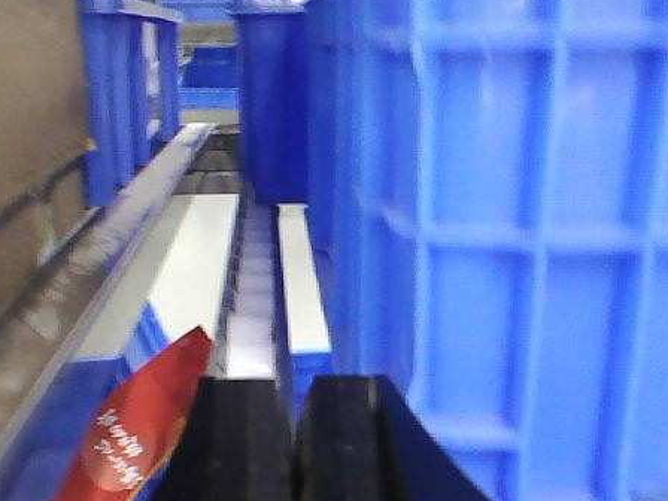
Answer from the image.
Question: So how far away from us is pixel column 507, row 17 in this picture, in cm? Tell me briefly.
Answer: The estimated depth of pixel column 507, row 17 from the camera is 19 centimetres.

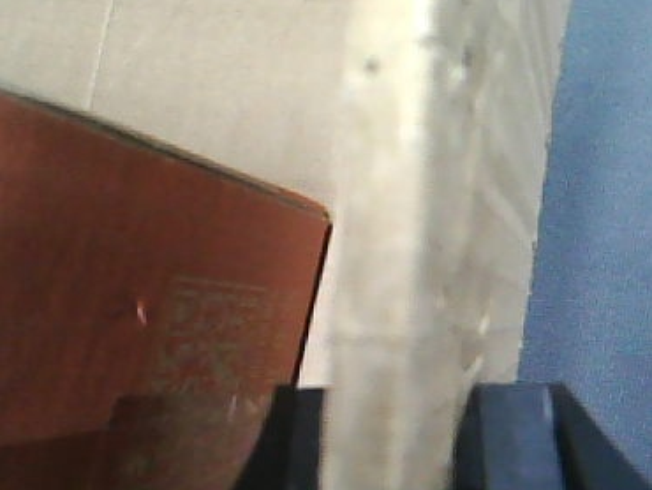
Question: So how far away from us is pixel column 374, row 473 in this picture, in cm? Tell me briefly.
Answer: The estimated depth of pixel column 374, row 473 from the camera is 8 centimetres.

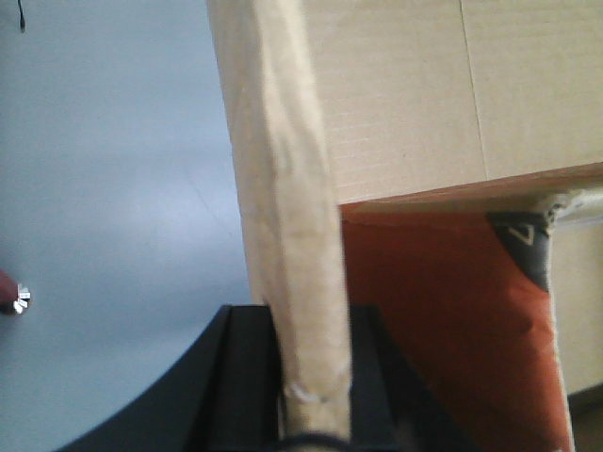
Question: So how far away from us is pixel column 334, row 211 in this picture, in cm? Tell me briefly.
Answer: The estimated depth of pixel column 334, row 211 from the camera is 8 centimetres.

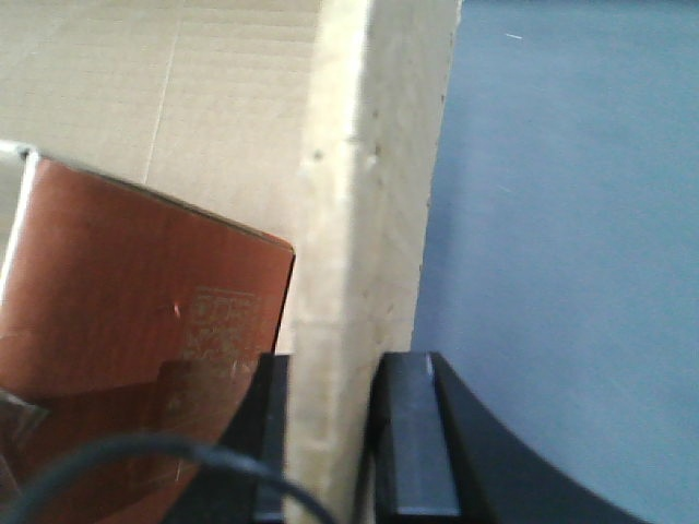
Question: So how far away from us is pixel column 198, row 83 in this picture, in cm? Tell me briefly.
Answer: The estimated depth of pixel column 198, row 83 from the camera is 31 centimetres.

